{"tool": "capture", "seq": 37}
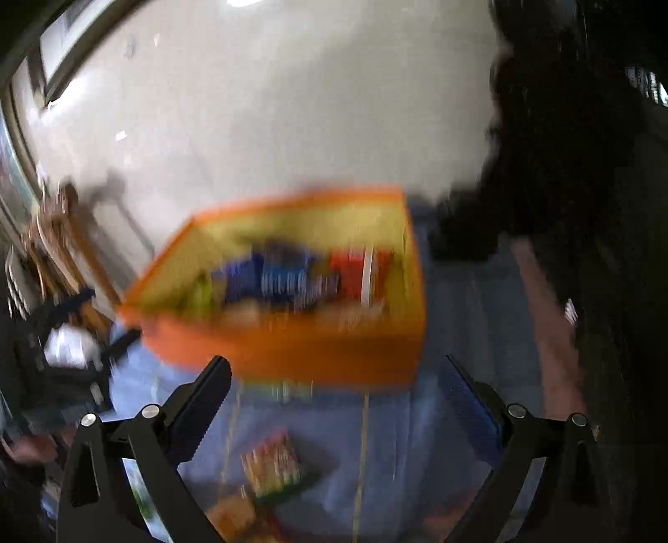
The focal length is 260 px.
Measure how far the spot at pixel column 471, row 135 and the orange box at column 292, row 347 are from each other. The vector from the spot at pixel column 471, row 135 to the orange box at column 292, row 347 has a length of 0.345 metres.
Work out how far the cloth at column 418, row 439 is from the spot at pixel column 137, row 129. The vector from the cloth at column 418, row 439 to the spot at pixel column 137, row 129 has a length of 0.644 metres.
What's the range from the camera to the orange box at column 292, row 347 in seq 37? The orange box at column 292, row 347 in seq 37 sits 0.209 metres from the camera.
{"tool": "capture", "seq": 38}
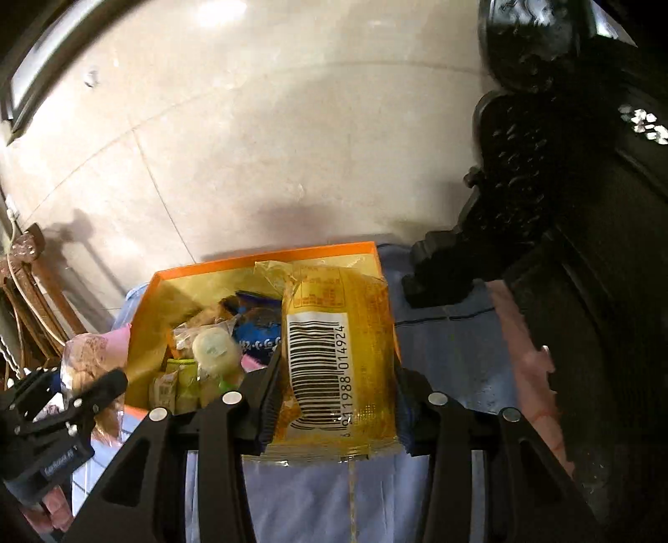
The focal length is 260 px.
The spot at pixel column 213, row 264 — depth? The depth of the spot at pixel column 213, row 264 is 0.323 metres.
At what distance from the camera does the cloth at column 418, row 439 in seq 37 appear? The depth at the cloth at column 418, row 439 in seq 37 is 0.235 metres.
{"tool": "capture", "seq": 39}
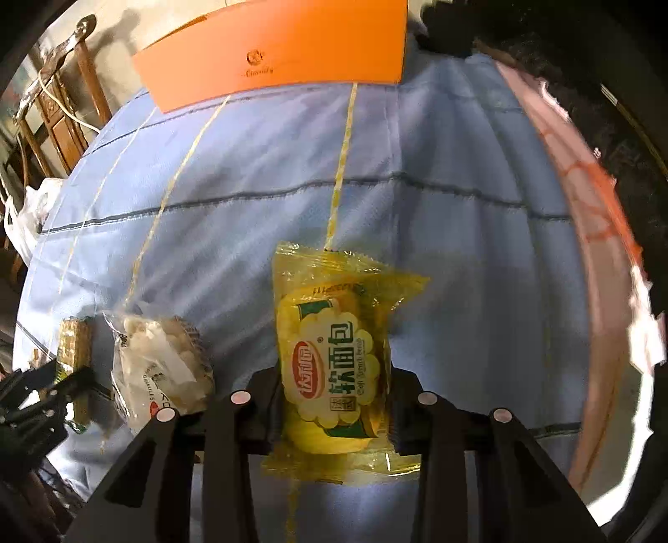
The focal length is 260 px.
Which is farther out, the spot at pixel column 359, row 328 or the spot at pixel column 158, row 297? From the camera's viewpoint, the farther of the spot at pixel column 359, row 328 and the spot at pixel column 158, row 297 is the spot at pixel column 158, row 297.
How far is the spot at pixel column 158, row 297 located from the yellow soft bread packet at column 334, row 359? The vector from the spot at pixel column 158, row 297 to the yellow soft bread packet at column 334, row 359 has a length of 0.162 metres.
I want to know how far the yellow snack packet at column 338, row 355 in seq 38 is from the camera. As far as I can tell, the yellow snack packet at column 338, row 355 in seq 38 is 0.103 metres from the camera.
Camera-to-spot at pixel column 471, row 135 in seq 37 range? The camera sees the spot at pixel column 471, row 135 in seq 37 at a depth of 0.270 metres.
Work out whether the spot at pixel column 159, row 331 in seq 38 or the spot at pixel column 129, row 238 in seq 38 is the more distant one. Comparing the spot at pixel column 159, row 331 in seq 38 with the spot at pixel column 129, row 238 in seq 38, the object at greater depth is the spot at pixel column 129, row 238 in seq 38.
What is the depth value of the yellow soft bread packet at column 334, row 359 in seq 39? Seen from the camera, the yellow soft bread packet at column 334, row 359 in seq 39 lies at a depth of 0.085 metres.
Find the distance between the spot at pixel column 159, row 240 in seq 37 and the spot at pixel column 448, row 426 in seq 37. Going straight from the spot at pixel column 159, row 240 in seq 37 to the spot at pixel column 448, row 426 in seq 37 covers 0.677 metres.
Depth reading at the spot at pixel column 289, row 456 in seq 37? The camera sees the spot at pixel column 289, row 456 in seq 37 at a depth of 0.230 metres.
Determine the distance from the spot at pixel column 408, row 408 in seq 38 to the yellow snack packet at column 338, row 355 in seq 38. The direct distance between the spot at pixel column 408, row 408 in seq 38 and the yellow snack packet at column 338, row 355 in seq 38 works out to 0.038 metres.
